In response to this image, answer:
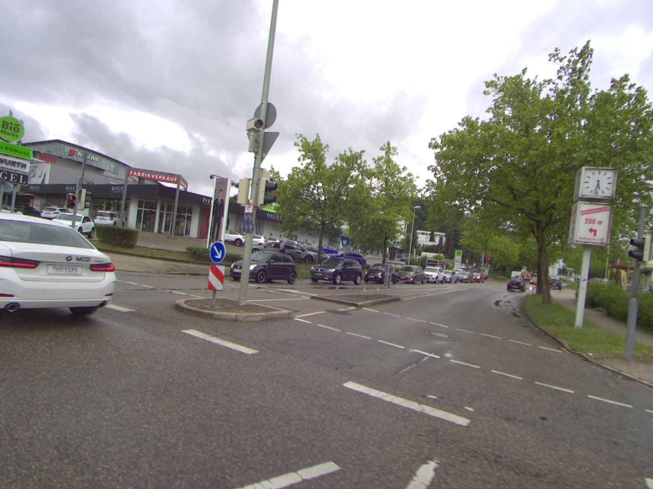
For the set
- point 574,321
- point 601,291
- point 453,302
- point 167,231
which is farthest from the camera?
point 167,231

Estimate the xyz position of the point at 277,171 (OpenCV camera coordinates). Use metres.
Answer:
(-3.53, -5.15, 29.66)

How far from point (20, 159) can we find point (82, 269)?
110ft

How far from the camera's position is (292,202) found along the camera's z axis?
29024 mm

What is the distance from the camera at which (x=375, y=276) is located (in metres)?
30.3

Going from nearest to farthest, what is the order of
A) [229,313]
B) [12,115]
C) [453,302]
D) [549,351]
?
[229,313], [549,351], [453,302], [12,115]

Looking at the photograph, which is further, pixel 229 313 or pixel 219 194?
pixel 219 194

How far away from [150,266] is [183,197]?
851 inches

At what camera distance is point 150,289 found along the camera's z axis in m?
11.1

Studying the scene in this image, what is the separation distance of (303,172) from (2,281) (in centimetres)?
2422

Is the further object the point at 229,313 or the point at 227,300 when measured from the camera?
the point at 227,300

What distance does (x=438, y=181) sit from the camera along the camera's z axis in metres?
22.6

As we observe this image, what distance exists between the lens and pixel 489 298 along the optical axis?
27684mm

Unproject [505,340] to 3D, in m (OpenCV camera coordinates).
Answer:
(4.63, 2.41, 10.28)

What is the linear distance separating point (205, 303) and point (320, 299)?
17.3 feet

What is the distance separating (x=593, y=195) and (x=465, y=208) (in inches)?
341

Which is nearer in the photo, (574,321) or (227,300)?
(227,300)

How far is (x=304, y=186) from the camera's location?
27.7 m

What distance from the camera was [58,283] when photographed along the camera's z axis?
5.13 meters

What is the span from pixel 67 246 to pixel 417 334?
23.2ft

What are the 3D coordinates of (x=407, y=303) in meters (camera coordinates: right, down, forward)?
(3.35, 2.33, 16.39)

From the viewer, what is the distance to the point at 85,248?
5.71 m

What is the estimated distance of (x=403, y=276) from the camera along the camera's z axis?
1385 inches
